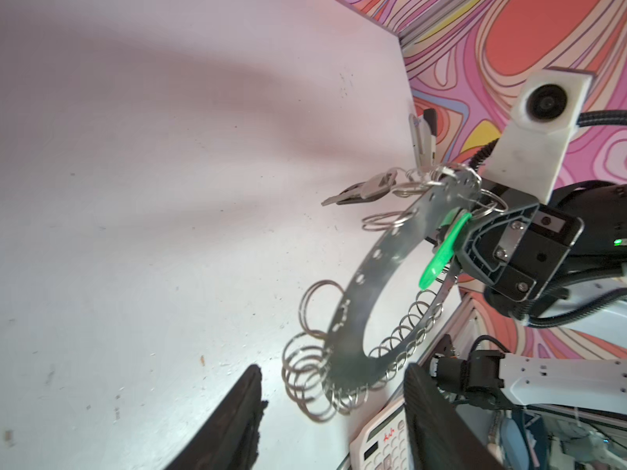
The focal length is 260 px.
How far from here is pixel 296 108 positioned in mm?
409

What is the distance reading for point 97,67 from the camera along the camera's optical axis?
0.254 m

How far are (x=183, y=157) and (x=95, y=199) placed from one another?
86 millimetres

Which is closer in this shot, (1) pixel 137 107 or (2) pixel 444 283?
(2) pixel 444 283

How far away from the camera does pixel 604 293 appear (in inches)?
9.25

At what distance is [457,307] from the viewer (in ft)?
2.265

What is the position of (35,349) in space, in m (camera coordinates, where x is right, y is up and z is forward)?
(-0.198, -0.077, 0.206)

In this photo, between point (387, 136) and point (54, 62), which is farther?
point (387, 136)

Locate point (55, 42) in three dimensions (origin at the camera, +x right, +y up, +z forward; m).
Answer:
(-0.217, 0.153, 0.238)

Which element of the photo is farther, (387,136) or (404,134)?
(404,134)

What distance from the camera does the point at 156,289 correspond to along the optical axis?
0.846 feet

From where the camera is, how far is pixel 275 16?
0.409 m

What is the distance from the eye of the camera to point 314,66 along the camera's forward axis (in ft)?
1.479

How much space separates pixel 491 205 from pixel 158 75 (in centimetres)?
33.4

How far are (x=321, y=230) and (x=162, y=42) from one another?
279mm

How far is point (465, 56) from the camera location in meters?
0.650

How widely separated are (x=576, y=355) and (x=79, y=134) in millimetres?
993

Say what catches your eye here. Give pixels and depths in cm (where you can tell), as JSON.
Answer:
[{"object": "ring", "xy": [381, 265]}, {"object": "green tag", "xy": [442, 251], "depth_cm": 13.5}, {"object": "black oval tag", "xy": [357, 190]}]
